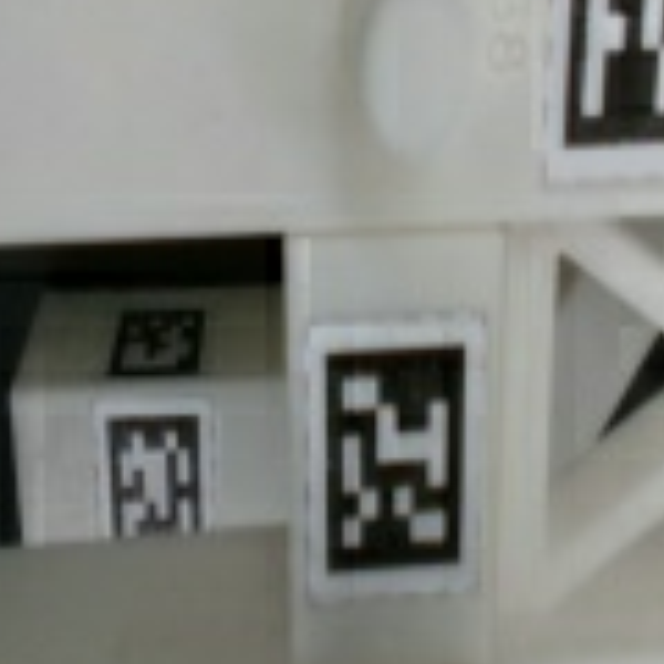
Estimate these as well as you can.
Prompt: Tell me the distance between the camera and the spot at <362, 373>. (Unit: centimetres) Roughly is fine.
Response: roughly 12 centimetres

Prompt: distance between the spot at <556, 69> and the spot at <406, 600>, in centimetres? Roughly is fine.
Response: roughly 5 centimetres

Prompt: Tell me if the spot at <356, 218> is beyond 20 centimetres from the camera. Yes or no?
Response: no

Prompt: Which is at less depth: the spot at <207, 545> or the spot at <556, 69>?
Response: the spot at <556, 69>

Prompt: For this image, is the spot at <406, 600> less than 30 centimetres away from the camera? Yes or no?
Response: yes

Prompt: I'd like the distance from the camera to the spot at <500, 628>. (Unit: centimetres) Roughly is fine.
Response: roughly 14 centimetres

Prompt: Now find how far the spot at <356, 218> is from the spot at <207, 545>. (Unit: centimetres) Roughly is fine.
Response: roughly 6 centimetres

